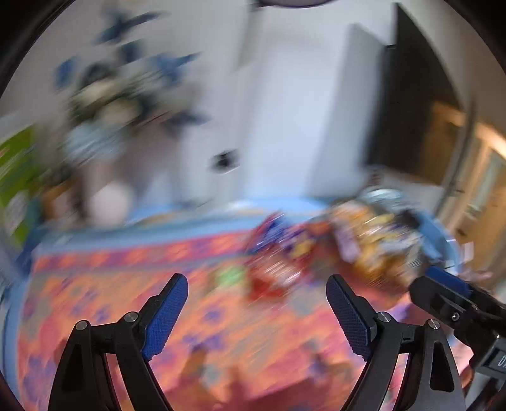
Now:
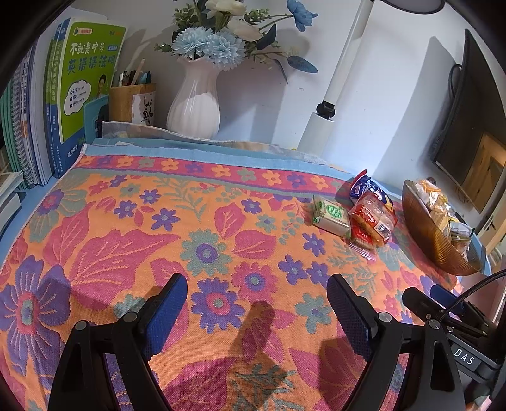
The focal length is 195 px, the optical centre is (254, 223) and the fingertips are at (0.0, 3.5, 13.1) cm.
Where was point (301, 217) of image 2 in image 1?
[203, 288]
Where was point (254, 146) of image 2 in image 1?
[161, 220]
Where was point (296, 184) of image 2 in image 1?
[202, 250]
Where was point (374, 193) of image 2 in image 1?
[280, 240]
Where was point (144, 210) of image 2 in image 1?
[90, 307]
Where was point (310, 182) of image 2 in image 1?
[215, 244]
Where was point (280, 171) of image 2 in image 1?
[187, 240]
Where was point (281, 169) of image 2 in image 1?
[187, 238]
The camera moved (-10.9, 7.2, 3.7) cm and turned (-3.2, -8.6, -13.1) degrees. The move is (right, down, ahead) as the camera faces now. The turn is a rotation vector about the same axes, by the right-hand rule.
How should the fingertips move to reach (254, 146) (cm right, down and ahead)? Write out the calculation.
Same point in image 1: (161, 220)
Lens distortion: too large to triangulate
Depth ≈ 32.5 cm
Right of the camera ≈ 0.0 cm
Down from the camera ≈ -13.5 cm
Offset = (right, down, depth) − fingertips = (0.0, -13.5, 32.5) − (0.0, 3.5, 13.1) = (0.0, -17.0, 19.4) cm
Between the fingers? no
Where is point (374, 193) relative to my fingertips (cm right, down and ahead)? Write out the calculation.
Same point in image 1: (280, 240)
Lens distortion: too large to triangulate
Depth ≈ 26.4 cm
Right of the camera ≈ 19.1 cm
Down from the camera ≈ -4.8 cm
Offset = (right, down, depth) − fingertips = (19.1, -4.8, 26.4) − (0.0, 3.5, 13.1) = (19.1, -8.3, 13.3) cm
Between the fingers? no
